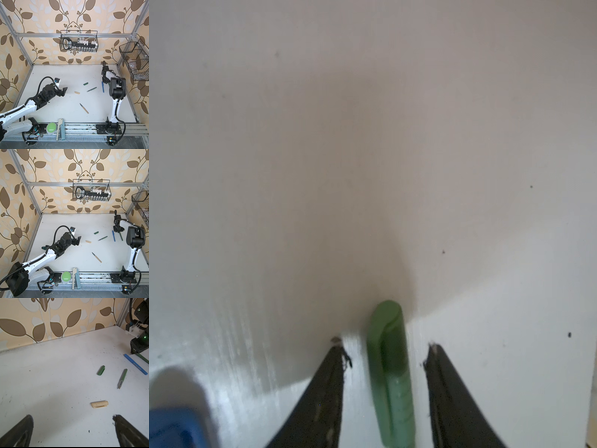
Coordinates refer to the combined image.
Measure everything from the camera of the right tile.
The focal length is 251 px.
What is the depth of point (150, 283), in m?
0.072
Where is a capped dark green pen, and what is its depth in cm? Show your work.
Pixel: (389, 372)
Edges: (369, 377), (410, 373)
Span in pixels = √((410 - 369)² + (377 - 373)²) = 41 px
Actual span ≈ 1.6 cm
Distance from the camera = focal length · actual span / span in pixels = 251 · 1.6 / 41 = 9.8 cm
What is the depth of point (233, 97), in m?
0.072
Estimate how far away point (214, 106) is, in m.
0.071
